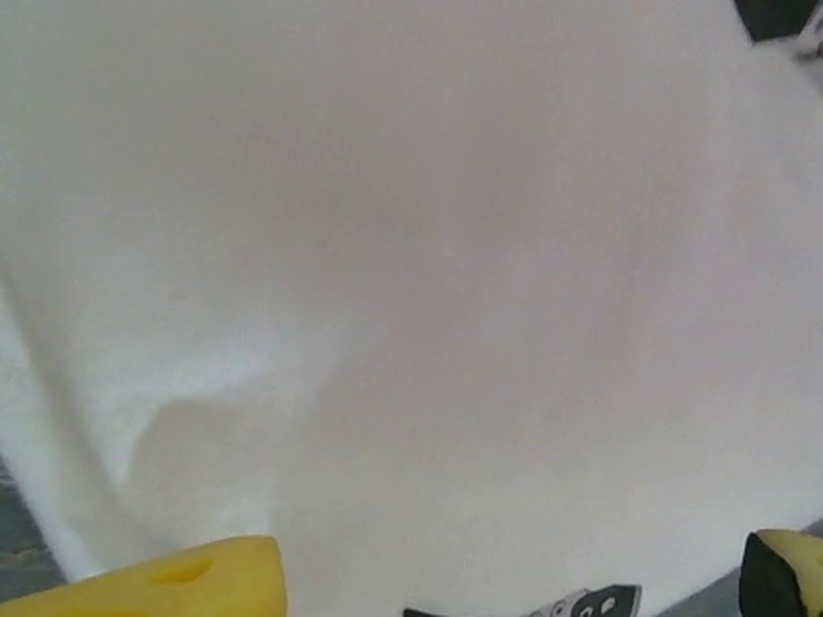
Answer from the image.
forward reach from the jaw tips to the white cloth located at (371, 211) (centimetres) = 5.6
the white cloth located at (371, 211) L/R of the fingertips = left
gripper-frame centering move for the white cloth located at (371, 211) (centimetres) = left: 2.5, up: 2.8
